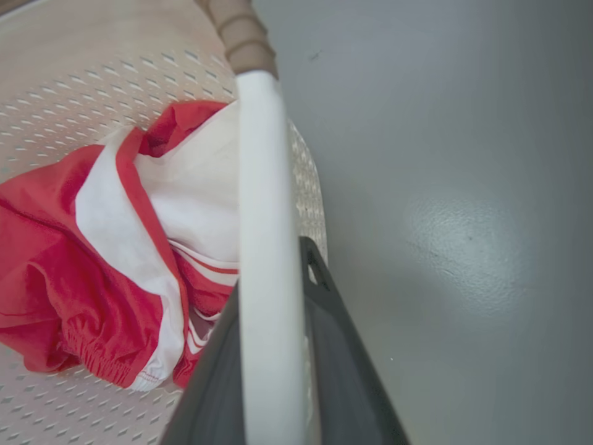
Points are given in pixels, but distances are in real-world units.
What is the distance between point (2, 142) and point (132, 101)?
0.094m

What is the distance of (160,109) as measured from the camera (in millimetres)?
156

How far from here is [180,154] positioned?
15.1 centimetres

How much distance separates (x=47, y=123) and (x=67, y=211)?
59 millimetres

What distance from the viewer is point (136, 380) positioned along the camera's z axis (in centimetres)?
17.0

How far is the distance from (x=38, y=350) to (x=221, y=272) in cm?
13.5

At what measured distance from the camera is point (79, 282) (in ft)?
0.512

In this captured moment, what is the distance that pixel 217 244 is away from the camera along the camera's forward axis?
148 mm

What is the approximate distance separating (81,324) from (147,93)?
0.129 m

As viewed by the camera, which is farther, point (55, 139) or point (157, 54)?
point (55, 139)

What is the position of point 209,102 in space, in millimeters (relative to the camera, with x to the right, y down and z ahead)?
(-44, -60, 149)

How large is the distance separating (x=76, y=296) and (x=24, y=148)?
103 mm

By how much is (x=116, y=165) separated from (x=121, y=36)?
0.189 feet

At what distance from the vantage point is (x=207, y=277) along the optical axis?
0.158 m

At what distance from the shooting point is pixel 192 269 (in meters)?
0.158

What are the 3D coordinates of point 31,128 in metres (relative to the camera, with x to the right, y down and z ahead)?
(-0.155, -0.055, 0.161)

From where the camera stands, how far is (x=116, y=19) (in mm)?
100

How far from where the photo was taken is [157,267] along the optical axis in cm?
14.7

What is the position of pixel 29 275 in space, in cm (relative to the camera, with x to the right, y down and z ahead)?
(-14.4, 2.9, 14.9)

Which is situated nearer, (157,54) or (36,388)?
(157,54)
